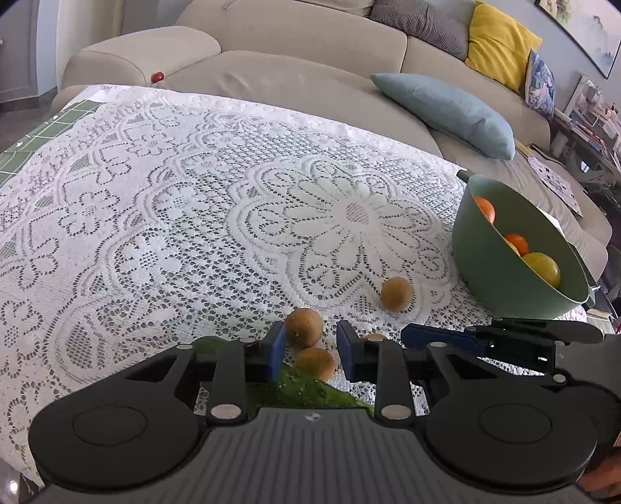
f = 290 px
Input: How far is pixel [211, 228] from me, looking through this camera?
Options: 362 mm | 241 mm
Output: 241 mm
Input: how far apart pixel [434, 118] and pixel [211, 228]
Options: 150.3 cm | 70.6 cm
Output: 70.6 cm
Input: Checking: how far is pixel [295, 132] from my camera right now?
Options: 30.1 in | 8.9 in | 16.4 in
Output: 16.4 in
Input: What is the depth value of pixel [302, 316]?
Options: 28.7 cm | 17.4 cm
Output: 17.4 cm
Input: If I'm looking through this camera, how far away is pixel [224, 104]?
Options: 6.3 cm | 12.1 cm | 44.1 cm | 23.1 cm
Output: 44.1 cm
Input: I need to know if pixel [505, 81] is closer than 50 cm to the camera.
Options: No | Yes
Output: No
